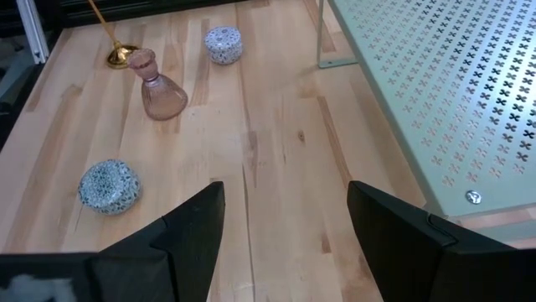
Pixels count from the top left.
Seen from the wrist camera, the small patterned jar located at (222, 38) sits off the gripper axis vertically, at 2.8 inches up.
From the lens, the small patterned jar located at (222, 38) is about 17.5 inches away.
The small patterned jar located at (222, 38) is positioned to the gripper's left.
